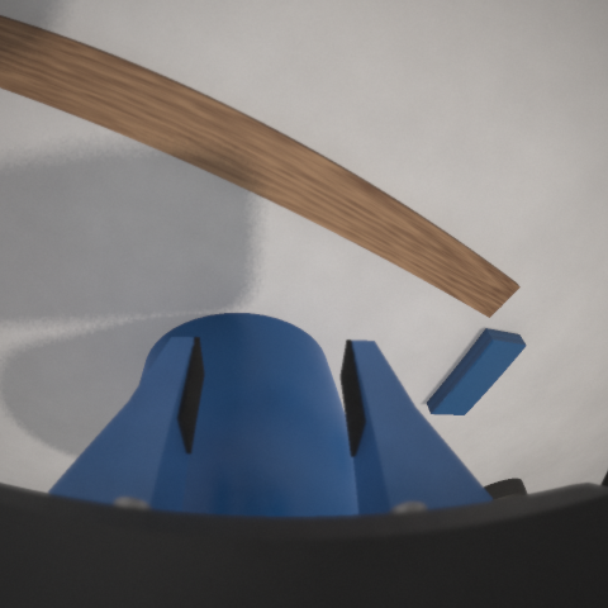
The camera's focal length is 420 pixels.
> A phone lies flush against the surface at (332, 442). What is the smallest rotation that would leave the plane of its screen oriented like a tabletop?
Roughly 87°
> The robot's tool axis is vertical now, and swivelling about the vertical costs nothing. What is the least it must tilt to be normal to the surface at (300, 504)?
Roughly 89°
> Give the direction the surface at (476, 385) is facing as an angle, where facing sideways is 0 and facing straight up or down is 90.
Roughly 90°
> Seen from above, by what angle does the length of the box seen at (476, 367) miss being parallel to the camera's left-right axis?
Roughly 71°
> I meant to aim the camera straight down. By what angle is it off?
Roughly 42°
